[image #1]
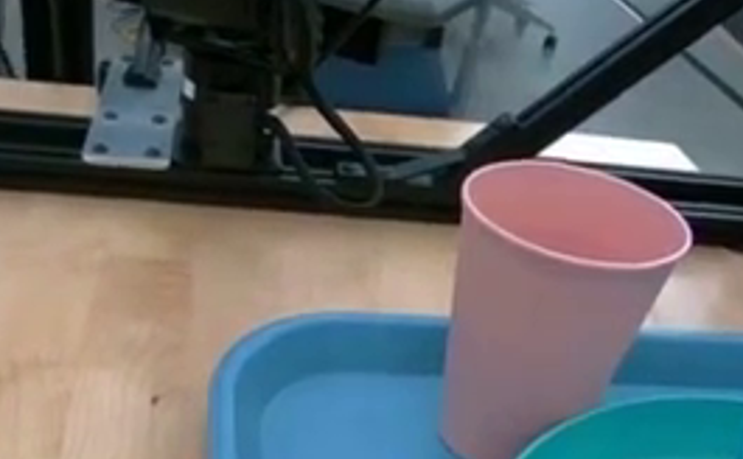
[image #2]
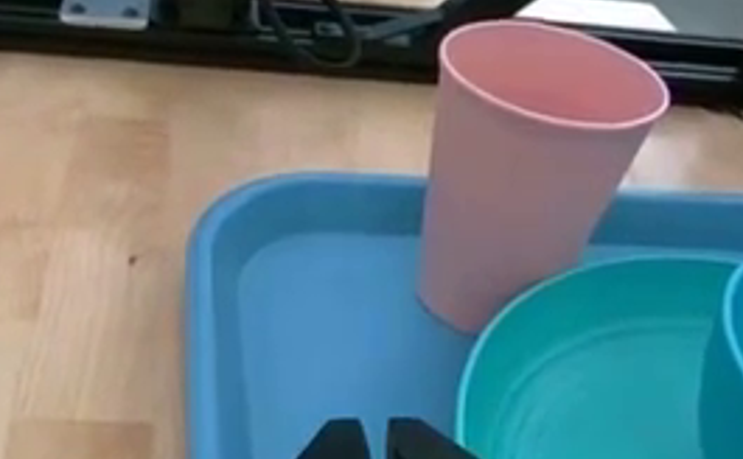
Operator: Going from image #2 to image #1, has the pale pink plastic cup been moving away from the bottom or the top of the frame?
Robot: The top.
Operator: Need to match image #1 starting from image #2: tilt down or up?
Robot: Up.
